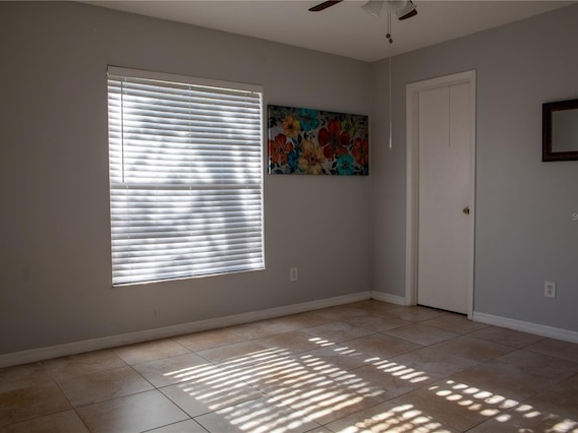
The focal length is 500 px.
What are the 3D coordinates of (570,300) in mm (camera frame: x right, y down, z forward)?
(2041, 609, 3633)

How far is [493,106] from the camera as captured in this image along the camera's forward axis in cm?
404

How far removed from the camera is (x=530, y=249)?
3.84 metres

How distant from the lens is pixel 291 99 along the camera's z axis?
4.44 meters

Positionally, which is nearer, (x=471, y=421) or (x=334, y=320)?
(x=471, y=421)

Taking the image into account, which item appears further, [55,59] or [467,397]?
[55,59]

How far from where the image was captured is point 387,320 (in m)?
4.26

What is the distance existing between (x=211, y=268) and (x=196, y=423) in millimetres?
1752

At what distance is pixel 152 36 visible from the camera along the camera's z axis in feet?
12.0

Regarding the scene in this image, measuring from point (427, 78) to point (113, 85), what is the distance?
107 inches

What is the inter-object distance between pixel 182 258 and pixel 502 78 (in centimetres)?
290

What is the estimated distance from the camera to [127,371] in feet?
10.1

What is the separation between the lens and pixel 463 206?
14.4ft

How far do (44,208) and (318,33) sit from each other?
2.50 meters

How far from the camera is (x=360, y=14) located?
366 centimetres

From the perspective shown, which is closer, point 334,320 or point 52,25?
point 52,25

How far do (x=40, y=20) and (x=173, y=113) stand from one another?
3.44 ft

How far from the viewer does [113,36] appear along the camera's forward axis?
3497 millimetres

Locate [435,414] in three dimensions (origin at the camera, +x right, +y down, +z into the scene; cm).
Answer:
(73, 99, 249)

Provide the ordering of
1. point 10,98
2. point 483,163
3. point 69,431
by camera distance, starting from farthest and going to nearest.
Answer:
point 483,163 → point 10,98 → point 69,431

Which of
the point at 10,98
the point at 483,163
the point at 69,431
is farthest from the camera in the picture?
the point at 483,163

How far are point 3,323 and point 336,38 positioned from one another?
3309 mm

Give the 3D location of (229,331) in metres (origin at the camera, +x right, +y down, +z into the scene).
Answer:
(-0.47, 0.92, 3.94)
